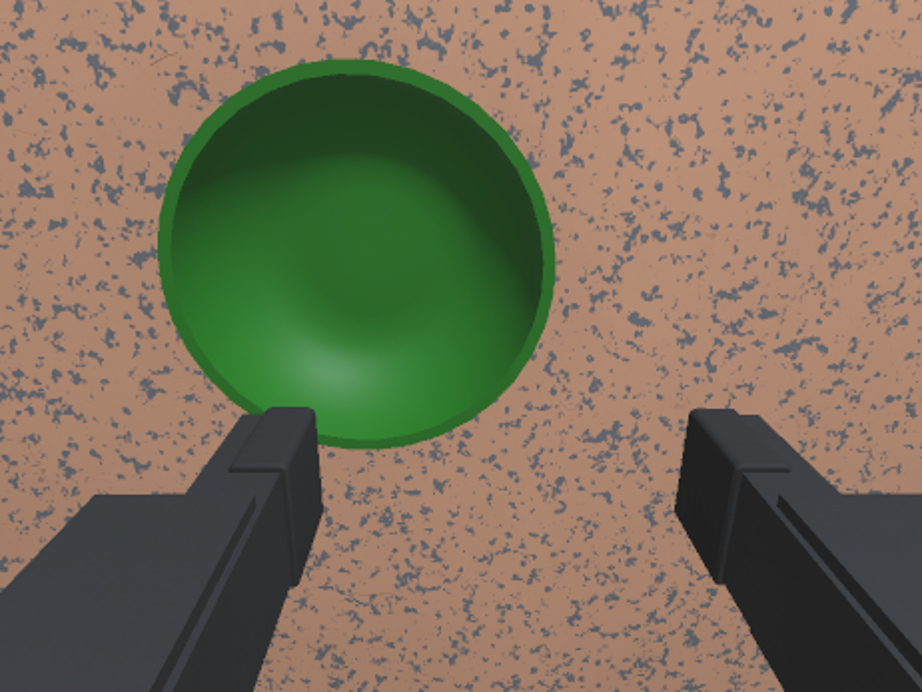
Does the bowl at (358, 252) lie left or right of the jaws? left
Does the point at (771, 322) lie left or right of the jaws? right
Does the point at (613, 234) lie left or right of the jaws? right
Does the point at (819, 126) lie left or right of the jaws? right
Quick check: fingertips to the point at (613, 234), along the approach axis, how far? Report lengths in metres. 0.067 m
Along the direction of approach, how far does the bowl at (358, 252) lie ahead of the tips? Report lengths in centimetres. 6.0 cm
